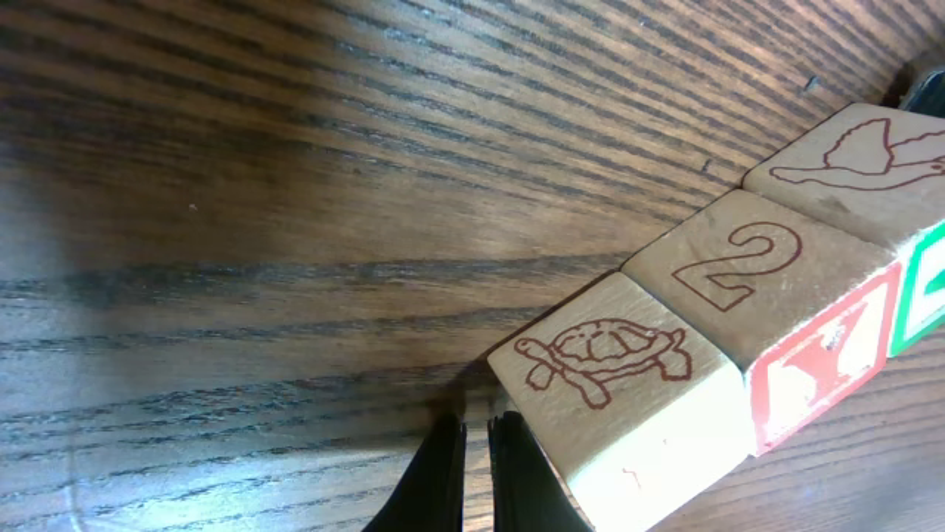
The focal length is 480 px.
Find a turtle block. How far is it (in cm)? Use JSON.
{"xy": [625, 389], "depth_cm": 7.6}
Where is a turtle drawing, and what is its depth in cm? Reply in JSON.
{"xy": [606, 349], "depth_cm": 8.3}
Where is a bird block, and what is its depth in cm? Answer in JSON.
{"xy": [858, 176], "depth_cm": 8.4}
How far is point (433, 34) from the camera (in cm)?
6.0
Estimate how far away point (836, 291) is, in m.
0.074
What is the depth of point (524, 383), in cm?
8.3
